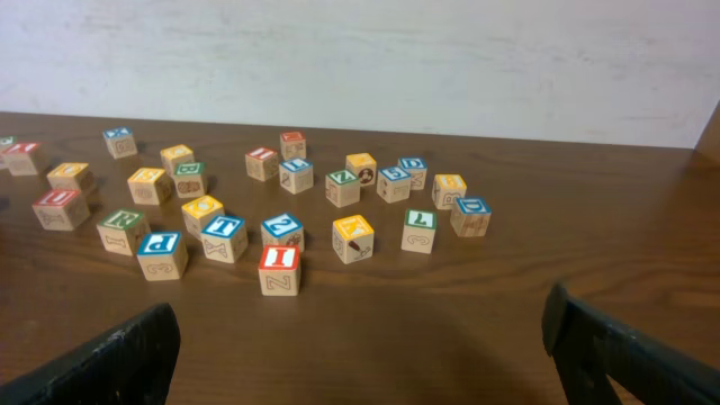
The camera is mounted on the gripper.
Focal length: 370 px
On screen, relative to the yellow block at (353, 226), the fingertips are lower.
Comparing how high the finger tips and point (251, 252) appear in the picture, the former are lower.
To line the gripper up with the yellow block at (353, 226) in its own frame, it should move 4 mm to the left and 90 mm down.
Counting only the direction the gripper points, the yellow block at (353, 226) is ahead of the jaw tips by 225 mm.
